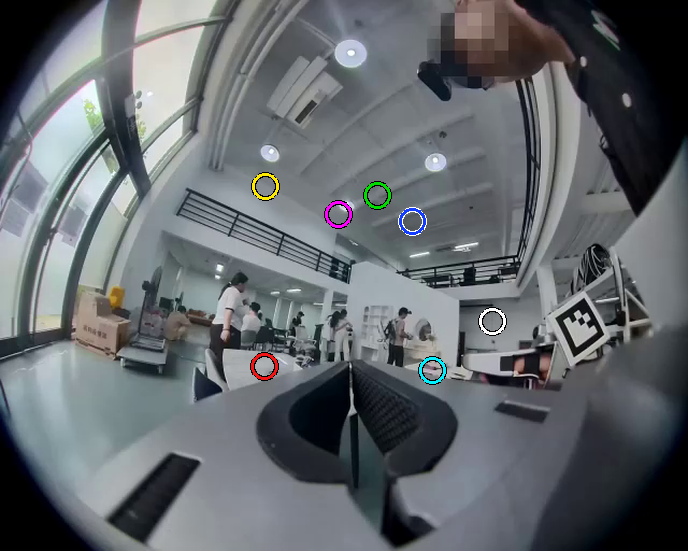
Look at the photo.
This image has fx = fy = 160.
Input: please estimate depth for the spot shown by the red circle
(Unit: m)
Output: 1.04 m.
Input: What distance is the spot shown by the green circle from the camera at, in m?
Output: 5.78 m.
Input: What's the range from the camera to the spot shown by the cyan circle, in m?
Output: 1.49 m.
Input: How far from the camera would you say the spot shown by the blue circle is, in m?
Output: 6.81 m.
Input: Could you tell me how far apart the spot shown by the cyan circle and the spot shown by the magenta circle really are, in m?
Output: 6.31 m.
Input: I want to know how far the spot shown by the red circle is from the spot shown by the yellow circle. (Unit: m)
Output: 5.48 m.
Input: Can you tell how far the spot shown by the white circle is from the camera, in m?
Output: 4.34 m.
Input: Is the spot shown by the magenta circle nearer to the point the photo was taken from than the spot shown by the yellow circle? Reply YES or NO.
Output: NO.
